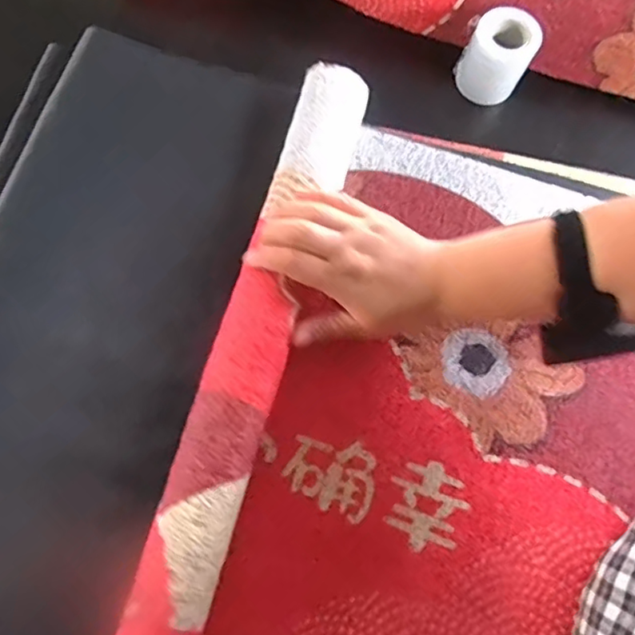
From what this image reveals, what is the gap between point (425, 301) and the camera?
42.3 centimetres

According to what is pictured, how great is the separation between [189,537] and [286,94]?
1.222 feet

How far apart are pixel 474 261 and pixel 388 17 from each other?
30.9 centimetres

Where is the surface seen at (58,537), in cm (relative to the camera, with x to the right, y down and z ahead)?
(-18.9, 16.0, 41.2)

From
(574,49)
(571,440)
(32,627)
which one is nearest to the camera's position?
(32,627)

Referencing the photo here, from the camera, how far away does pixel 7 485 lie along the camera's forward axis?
0.409 metres

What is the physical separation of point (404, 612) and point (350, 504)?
8.2 centimetres

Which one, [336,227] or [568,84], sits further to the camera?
[568,84]

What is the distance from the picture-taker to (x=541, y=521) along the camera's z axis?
442 millimetres

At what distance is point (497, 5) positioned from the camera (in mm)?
519

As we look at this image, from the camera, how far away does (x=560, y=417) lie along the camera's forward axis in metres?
0.461

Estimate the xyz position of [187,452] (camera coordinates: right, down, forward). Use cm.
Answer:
(-9.1, 9.3, 39.7)

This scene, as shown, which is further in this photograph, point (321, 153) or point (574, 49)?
point (574, 49)

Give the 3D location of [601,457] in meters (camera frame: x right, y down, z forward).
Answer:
(0.218, 0.107, 0.455)

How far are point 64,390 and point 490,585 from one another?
0.346 m

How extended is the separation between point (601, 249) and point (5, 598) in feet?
1.533

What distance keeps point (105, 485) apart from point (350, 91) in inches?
14.65

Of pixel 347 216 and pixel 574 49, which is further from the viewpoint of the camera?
pixel 574 49

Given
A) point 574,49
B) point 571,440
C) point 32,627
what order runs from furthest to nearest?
point 574,49, point 571,440, point 32,627

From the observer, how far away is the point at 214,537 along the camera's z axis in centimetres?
38.4

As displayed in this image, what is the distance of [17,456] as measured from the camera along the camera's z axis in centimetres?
41.4

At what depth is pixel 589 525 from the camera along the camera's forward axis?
44.2cm

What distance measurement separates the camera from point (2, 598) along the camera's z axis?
0.395m
